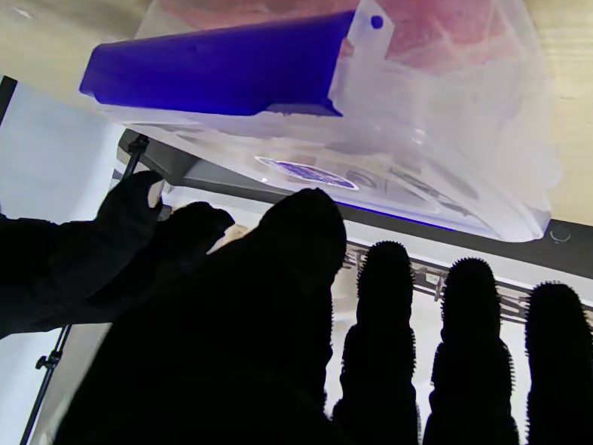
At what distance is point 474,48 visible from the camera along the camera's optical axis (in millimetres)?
121

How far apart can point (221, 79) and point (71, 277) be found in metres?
0.115

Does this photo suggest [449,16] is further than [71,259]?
No

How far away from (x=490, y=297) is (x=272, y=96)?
0.313ft

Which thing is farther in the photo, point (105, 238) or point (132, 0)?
point (132, 0)

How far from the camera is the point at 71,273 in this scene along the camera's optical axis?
0.183 meters

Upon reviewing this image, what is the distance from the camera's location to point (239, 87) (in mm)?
118

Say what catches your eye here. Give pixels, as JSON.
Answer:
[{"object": "container", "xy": [431, 144]}]

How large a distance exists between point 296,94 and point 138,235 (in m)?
0.107

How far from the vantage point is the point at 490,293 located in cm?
13.4

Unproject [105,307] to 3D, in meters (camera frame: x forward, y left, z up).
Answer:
(0.207, 0.090, -0.040)

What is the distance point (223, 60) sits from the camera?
0.412 feet

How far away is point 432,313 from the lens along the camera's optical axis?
507mm

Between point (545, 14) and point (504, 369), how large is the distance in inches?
5.12

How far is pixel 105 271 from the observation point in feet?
0.603

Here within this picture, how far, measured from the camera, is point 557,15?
5.65 inches

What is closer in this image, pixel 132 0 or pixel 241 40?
pixel 241 40

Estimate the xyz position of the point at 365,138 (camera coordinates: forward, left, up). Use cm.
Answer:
(10.6, -1.8, 2.2)
